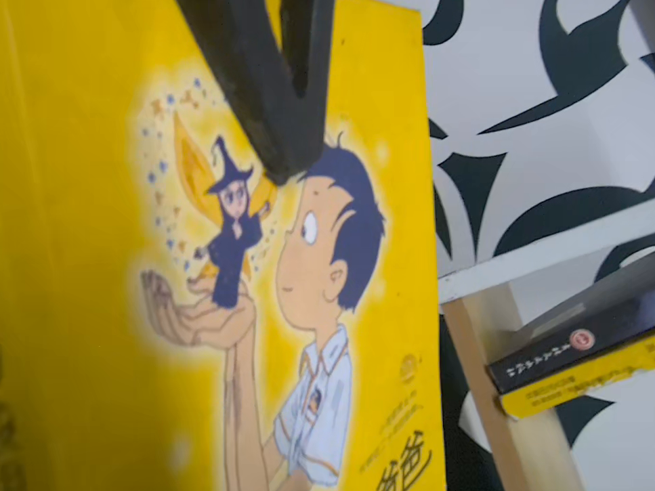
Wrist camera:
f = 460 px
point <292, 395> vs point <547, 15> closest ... point <292, 395>
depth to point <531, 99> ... 540 millimeters
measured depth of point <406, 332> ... 165 millimeters
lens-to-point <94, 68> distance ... 55 millimeters
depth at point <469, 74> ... 562 millimeters
